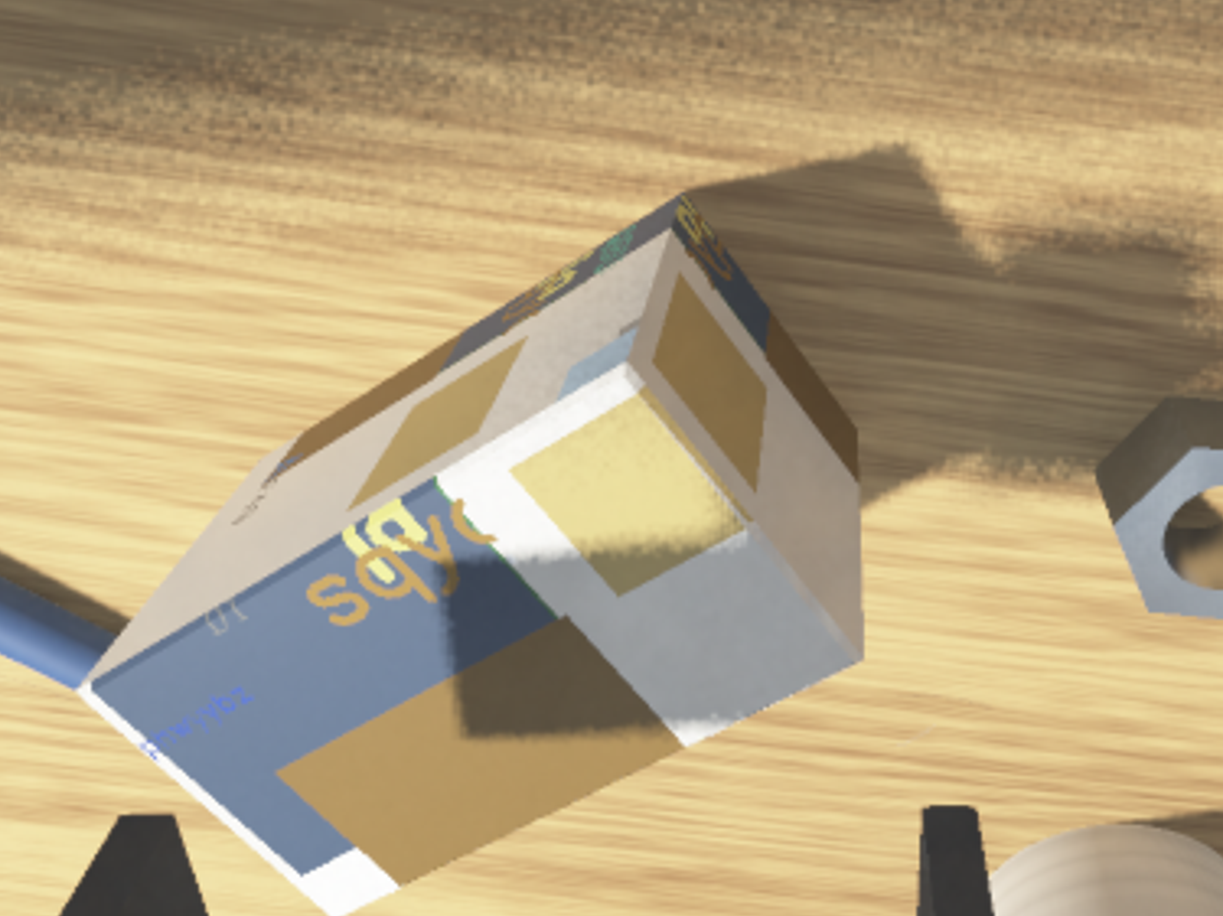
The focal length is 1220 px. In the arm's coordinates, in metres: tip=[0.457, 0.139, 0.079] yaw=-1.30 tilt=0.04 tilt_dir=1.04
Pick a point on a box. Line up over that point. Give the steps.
Box: at (507, 575)
Going straight down, the gripper lands at: (616, 673)
Gap right in the image ≈ -0.010 m
Gap up in the image ≈ 0.012 m
Image right, in the arm's axes = (cos(yaw), sin(yaw)) = (cos(-1.30), sin(-1.30)) = (0.267, -0.964)
Image up, in the arm's axes = (-sin(yaw), cos(yaw)) = (0.964, 0.267)
Move = gap right * image right + gap up * image up = -0.010 * (0.267, -0.964) + 0.012 * (0.964, 0.267) = (0.009, 0.013) m
Goal = tip + move = (0.457, 0.139) + (0.009, 0.013) = (0.466, 0.152) m
Distance to move = sqrt(0.009^2 + 0.013^2) = 0.016 m
Lined up before the move (within 0.02 m)? 0.016 < 0.02, so yes
